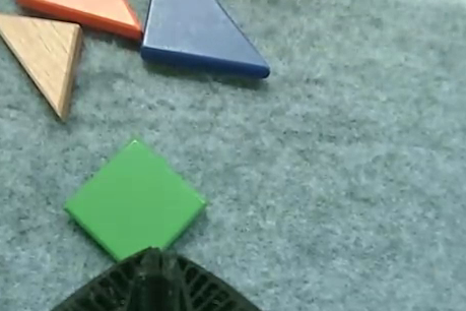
If you pan a magnifier upward starting at the photo's bottom edge, which of the green square at (136, 205) or the dark blue triangle at (191, 32) does it pass over first?
Answer: the green square
If this photo were flipped top to bottom, would the green square at (136, 205) appear to the left or right of the wooden triangle at (46, 47)?
Answer: right
Cropping steadily from the right border, which object starts losing pixels first: the dark blue triangle at (191, 32) or the wooden triangle at (46, 47)?
Answer: the dark blue triangle
If someone viewed this photo upside down, would the dark blue triangle at (191, 32) look lower than the green square at (136, 205) to them?
Answer: yes
If this image were displayed mirrored, would the green square at (136, 205) show up on the left or right half?
Answer: right
